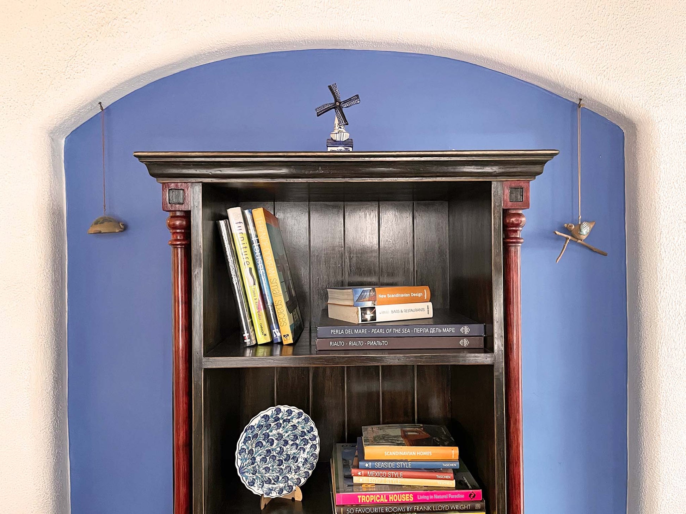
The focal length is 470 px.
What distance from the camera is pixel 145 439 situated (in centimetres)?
137

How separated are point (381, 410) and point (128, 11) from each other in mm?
1316

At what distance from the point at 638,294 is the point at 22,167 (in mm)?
1751

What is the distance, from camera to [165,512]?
136 centimetres

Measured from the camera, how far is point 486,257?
1008mm

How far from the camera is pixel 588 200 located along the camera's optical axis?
139 centimetres

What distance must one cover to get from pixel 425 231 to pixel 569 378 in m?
0.61

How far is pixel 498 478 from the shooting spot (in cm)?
97

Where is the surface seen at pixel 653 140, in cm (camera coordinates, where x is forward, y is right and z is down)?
(130, 86, -32)

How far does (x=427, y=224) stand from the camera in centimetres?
133

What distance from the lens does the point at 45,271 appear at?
1302 millimetres

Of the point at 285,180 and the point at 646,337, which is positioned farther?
the point at 646,337

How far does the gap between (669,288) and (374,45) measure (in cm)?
107

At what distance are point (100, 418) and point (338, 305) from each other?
81 centimetres

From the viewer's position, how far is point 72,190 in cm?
138

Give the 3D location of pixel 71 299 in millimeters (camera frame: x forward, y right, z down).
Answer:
(1379, -795, 123)

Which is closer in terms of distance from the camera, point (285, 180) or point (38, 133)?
point (285, 180)

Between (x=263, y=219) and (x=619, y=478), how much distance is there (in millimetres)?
1268

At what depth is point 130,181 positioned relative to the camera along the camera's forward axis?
4.54 feet

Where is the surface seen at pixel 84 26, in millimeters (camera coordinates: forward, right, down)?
(1305, -715, -638)
